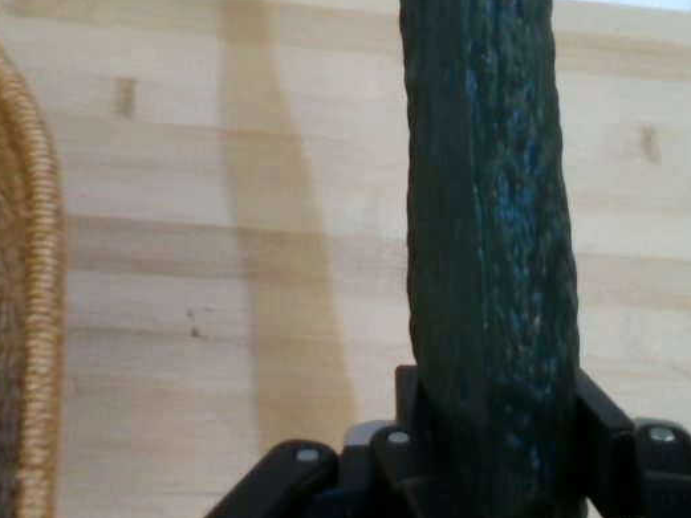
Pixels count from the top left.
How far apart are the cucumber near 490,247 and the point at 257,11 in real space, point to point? Estimated: 0.293 m.
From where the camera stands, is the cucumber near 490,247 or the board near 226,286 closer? The cucumber, it seems.
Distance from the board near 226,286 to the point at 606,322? Best guess: 0.172 m.
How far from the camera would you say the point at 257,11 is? I'd say 0.408 m.
